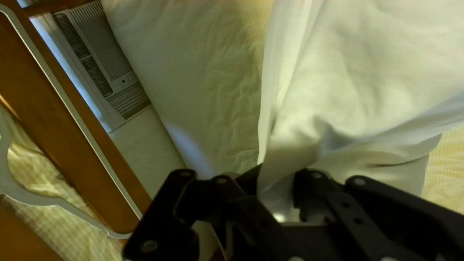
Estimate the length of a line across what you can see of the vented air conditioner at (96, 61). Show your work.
Actual size ≈ 28.5 cm
Edge pixels: (75, 74), (120, 48)
Size in the image = sqrt((120 - 75)^2 + (74 - 48)^2) = 52 px
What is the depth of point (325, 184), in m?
0.121
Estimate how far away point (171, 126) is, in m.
1.699
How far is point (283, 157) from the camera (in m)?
0.145
